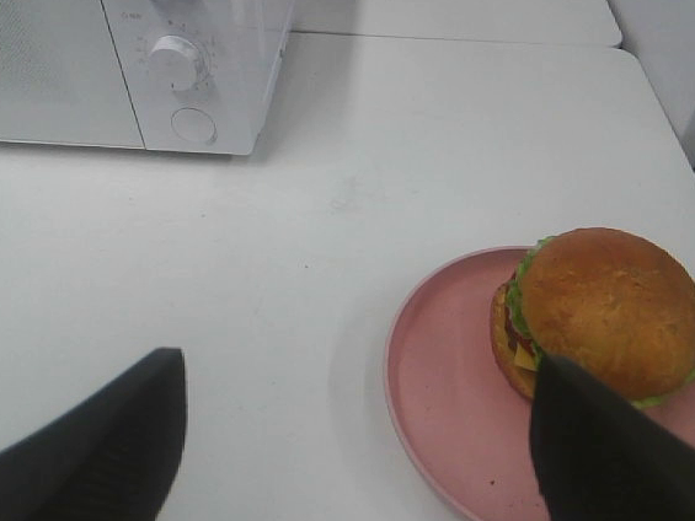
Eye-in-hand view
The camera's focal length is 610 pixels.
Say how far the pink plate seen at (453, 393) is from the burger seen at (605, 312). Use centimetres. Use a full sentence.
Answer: A string stretched from the pink plate seen at (453, 393) to the burger seen at (605, 312) would measure 11.3 centimetres.
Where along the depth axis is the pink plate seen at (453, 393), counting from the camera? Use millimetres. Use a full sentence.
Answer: The z-distance from the camera to the pink plate seen at (453, 393) is 389 millimetres.
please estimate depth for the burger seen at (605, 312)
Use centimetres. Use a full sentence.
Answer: The camera sees the burger seen at (605, 312) at a depth of 31.9 centimetres.
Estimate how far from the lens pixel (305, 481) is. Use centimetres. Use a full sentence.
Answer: In this image, the depth of pixel (305, 481) is roughly 36.1 centimetres.
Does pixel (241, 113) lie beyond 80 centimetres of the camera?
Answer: no
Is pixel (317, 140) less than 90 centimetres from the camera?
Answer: yes
